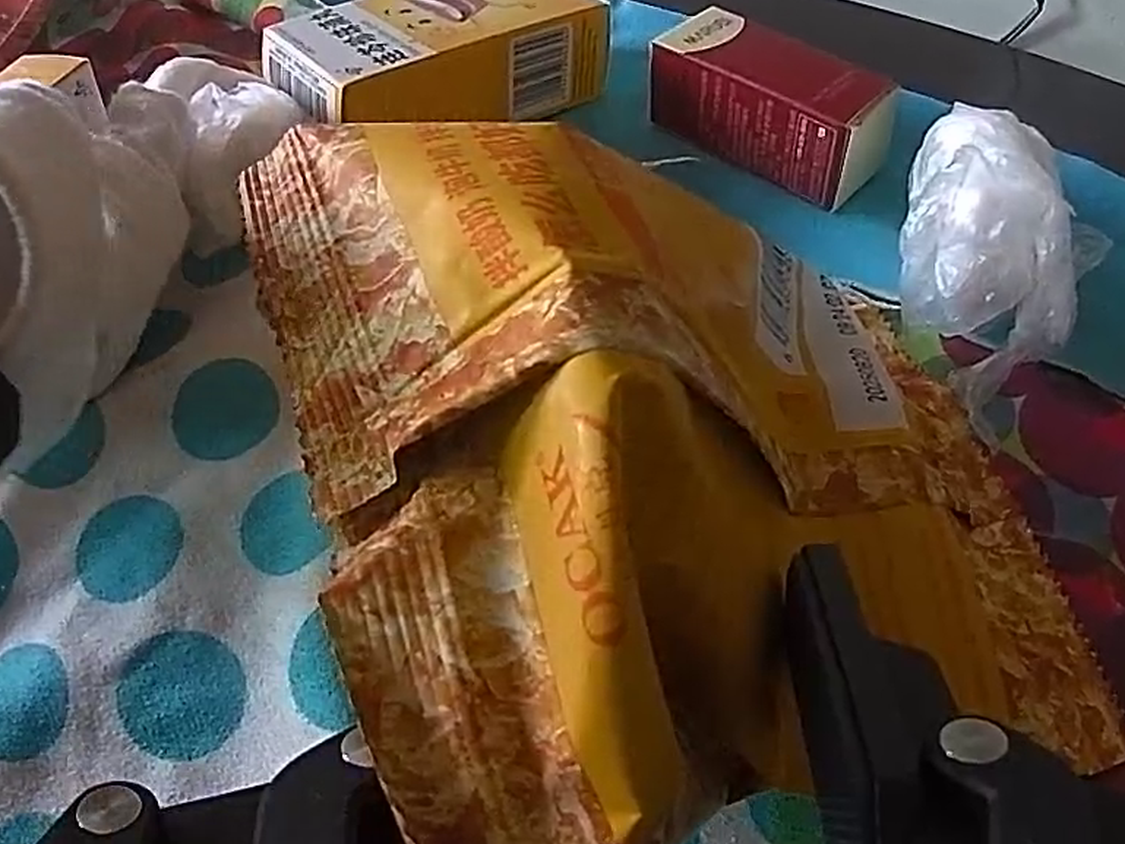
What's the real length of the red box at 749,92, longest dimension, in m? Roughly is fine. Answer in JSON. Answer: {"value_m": 0.07}
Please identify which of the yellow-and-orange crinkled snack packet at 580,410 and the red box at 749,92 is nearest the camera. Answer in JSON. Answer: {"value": "yellow-and-orange crinkled snack packet"}
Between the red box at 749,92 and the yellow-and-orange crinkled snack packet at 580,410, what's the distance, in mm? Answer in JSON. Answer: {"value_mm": 156}
